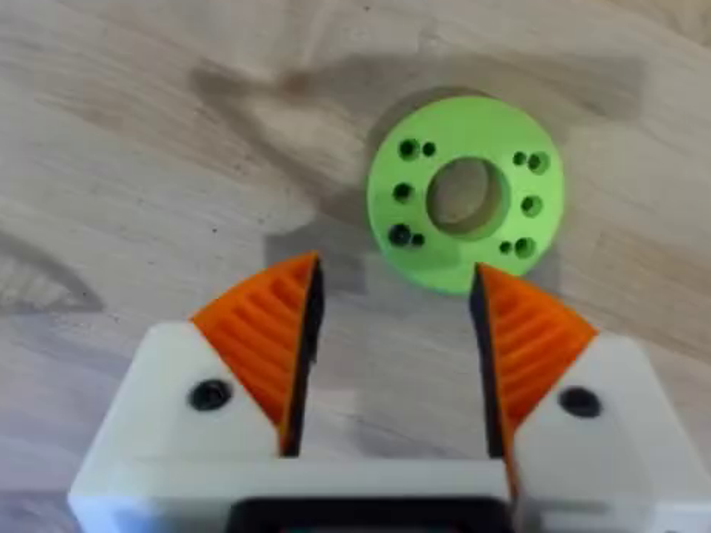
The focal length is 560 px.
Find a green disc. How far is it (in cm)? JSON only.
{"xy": [468, 127], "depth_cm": 24.5}
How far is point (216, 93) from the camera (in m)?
0.255
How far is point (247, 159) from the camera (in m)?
0.261
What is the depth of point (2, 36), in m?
0.245
